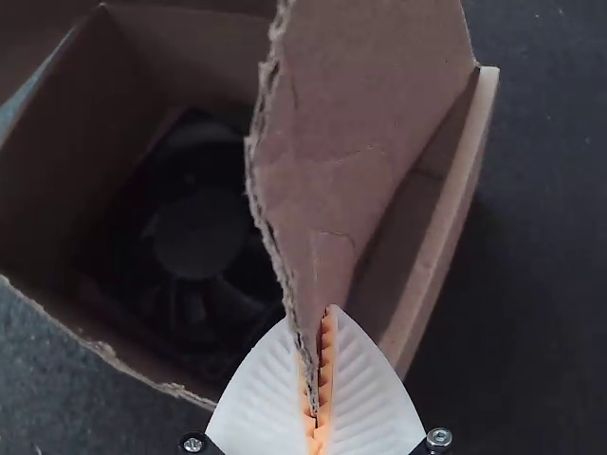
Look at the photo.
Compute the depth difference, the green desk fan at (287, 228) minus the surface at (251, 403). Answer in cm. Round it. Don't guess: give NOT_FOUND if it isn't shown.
NOT_FOUND
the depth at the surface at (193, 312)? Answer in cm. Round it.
Roughly 23 cm.
